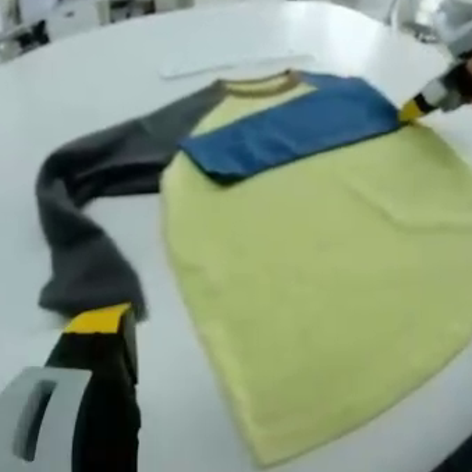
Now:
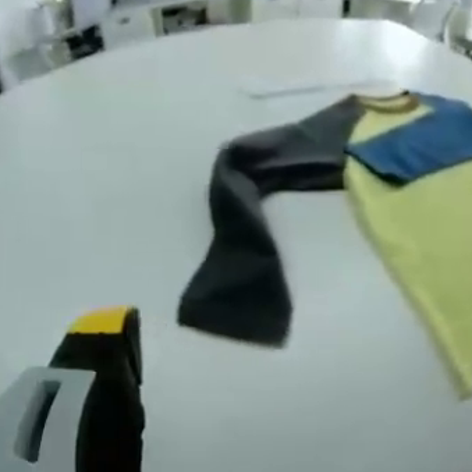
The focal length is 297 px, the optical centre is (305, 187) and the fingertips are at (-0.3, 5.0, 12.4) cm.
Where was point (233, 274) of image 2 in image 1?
[81, 280]
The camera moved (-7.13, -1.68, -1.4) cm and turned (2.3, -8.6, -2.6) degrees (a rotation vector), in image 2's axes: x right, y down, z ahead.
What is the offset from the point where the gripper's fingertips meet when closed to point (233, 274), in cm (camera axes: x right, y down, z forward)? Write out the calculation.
Same point in image 1: (81, 280)
Lens distortion: too large to triangulate
Estimated depth: about 22.8 cm
Right of the camera: about -5.9 cm
Down from the camera: about 7.1 cm
From the fingertips = (right, down, depth) - fingertips = (-5.9, 7.1, 22.8) - (-0.3, 5.0, 12.4) = (-5.6, 2.1, 10.4) cm
Is that point where the fingertips would close? no
